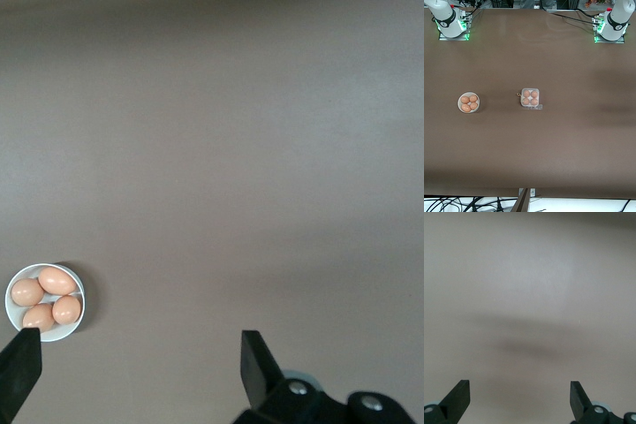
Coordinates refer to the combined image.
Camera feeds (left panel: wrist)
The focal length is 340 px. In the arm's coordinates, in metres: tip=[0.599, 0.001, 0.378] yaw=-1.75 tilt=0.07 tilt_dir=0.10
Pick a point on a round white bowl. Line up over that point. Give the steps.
Round white bowl: at (15, 316)
Where the gripper would land: (162, 239)
Gap right in the image ≈ -0.221 m
Gap up in the image ≈ -0.111 m
Image right, in the arm's axes = (cos(yaw), sin(yaw)) = (cos(-1.75), sin(-1.75)) = (-0.178, -0.984)
Image up, in the arm's axes = (-sin(yaw), cos(yaw)) = (0.984, -0.178)
Move = gap right × image right + gap up × image up = -0.221 × (-0.178, -0.984) + (-0.111) × (0.984, -0.178) = (-0.070, 0.237) m
New position = tip + move = (0.599, 0.001) + (-0.070, 0.237) = (0.529, 0.238) m
Length of the move = √((-0.070)² + 0.237²) = 0.247 m
Already lined up (within 0.02 m)? 0.247 ≥ 0.02, so no
